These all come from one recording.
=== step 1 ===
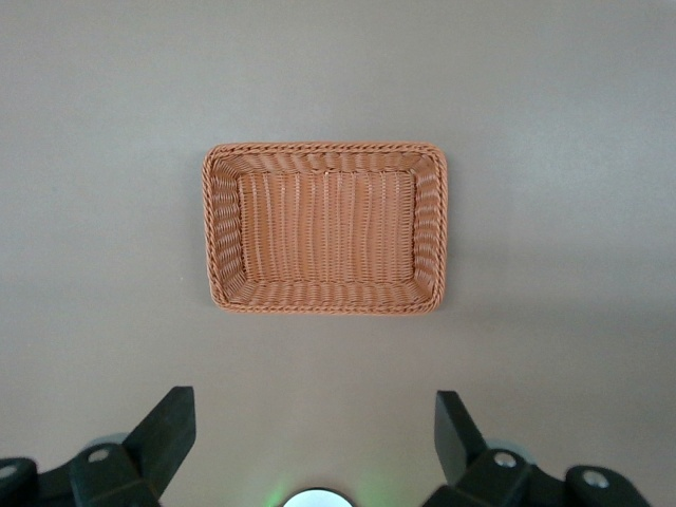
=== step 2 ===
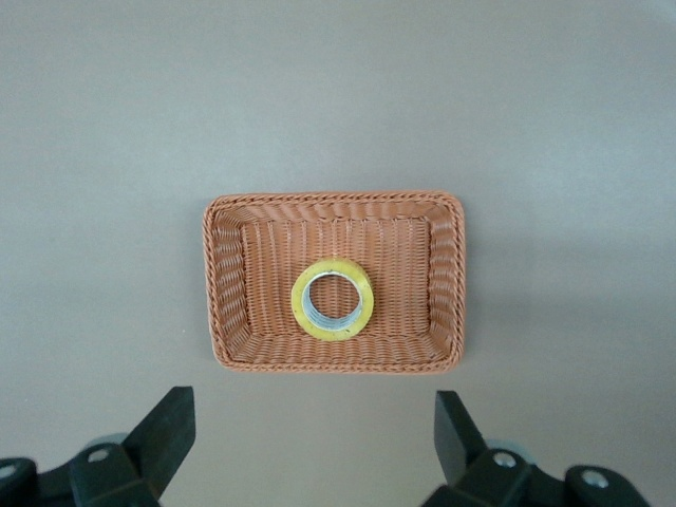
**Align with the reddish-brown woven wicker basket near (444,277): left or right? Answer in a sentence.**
Relative to the end effector, the reddish-brown woven wicker basket near (444,277) falls on the right.

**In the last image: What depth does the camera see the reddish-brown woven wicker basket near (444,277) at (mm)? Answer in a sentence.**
In camera coordinates, the reddish-brown woven wicker basket near (444,277) has a depth of 560 mm.

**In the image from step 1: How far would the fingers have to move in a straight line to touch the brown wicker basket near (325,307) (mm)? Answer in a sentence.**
The separation between the fingertips and the brown wicker basket near (325,307) measures 443 mm.

